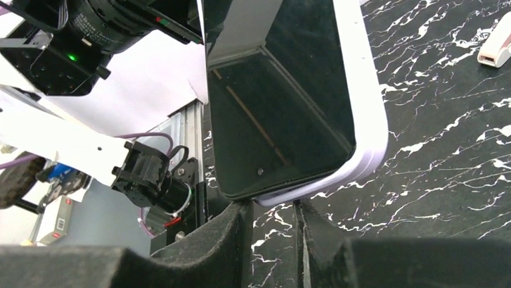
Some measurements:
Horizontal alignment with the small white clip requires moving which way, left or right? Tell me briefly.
To grasp the small white clip, the jaws have to slide right.
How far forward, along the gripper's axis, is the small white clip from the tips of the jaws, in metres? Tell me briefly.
To be level with the small white clip, the gripper must still advance 0.280 m.
